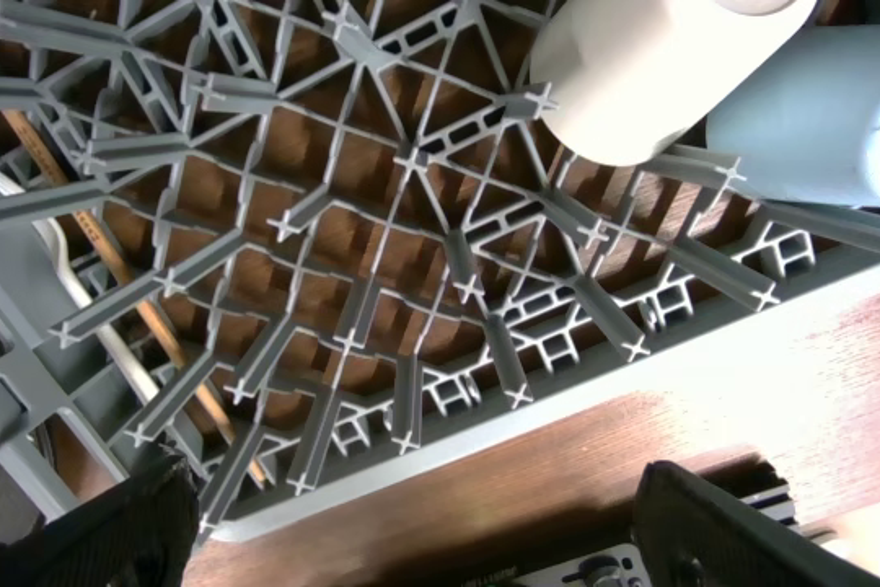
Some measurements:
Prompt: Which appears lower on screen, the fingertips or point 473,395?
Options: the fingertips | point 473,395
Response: the fingertips

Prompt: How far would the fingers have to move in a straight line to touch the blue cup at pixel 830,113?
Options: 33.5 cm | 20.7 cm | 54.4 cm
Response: 20.7 cm

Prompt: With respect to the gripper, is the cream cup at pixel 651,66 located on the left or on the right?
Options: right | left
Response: right

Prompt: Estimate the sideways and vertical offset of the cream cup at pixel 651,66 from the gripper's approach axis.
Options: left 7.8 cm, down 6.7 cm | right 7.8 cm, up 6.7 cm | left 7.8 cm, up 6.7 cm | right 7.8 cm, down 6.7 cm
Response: right 7.8 cm, up 6.7 cm

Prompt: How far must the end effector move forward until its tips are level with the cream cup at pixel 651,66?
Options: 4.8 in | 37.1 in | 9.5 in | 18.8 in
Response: 4.8 in

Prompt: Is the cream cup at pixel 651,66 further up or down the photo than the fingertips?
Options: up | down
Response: up

